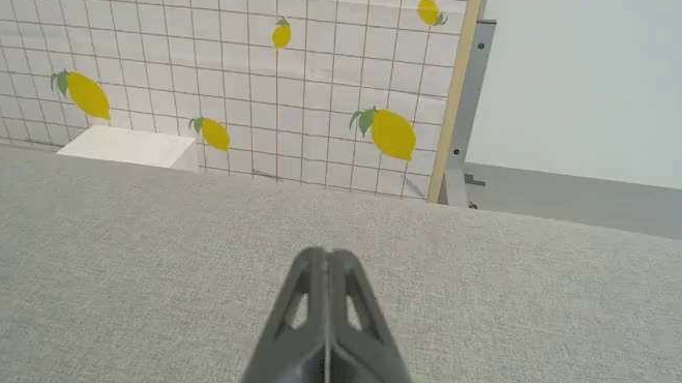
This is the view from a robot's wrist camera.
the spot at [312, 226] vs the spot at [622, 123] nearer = The spot at [312, 226]
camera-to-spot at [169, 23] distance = 88.0 cm
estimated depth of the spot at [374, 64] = 86.5 cm
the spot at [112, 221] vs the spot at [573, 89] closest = The spot at [112, 221]
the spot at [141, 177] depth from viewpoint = 43.6 cm
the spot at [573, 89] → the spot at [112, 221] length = 92.4 cm
